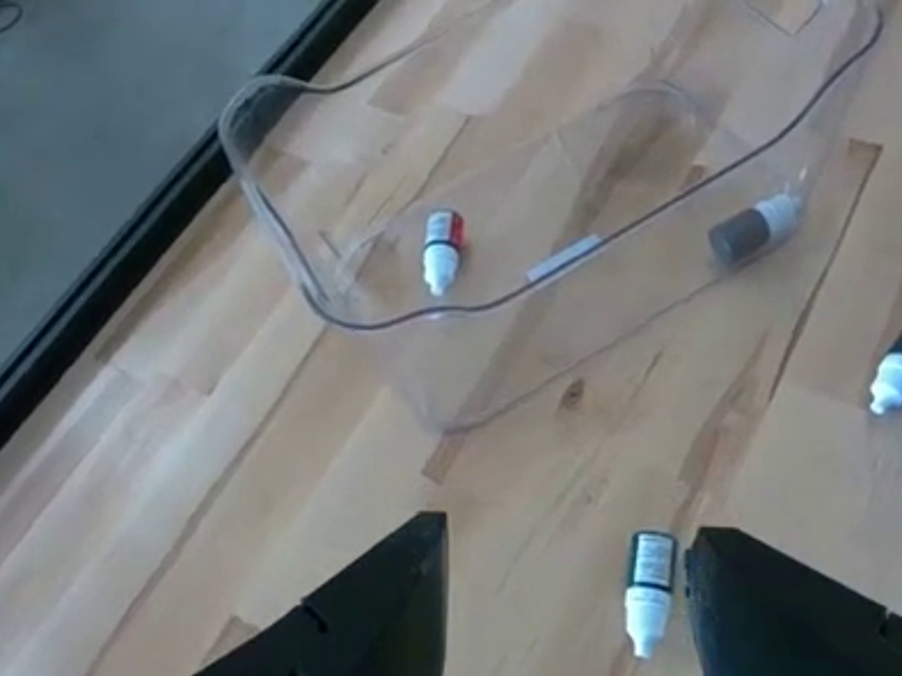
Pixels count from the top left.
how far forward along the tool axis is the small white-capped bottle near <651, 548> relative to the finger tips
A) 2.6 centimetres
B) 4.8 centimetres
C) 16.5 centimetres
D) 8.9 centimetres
C
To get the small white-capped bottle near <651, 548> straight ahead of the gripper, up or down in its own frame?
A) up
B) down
B
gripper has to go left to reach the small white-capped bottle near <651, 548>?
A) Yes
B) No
B
